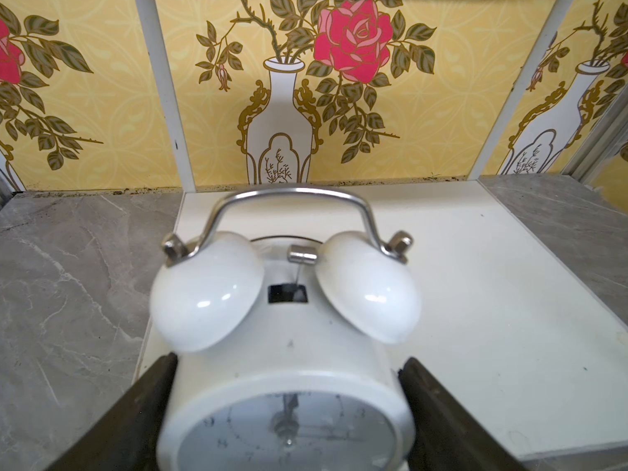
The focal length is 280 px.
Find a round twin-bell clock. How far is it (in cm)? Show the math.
Pixel: (276, 314)
Endpoints: (155, 328), (413, 328)
Size in the image = 413 - 155 = 258 px
Real size: about 6.9 cm
Distance = focal length * real size / size in the image = 280 * 6.9 / 258 = 7.5 cm
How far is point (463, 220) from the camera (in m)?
0.236
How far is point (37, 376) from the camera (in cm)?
29.2
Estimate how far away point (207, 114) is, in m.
0.483
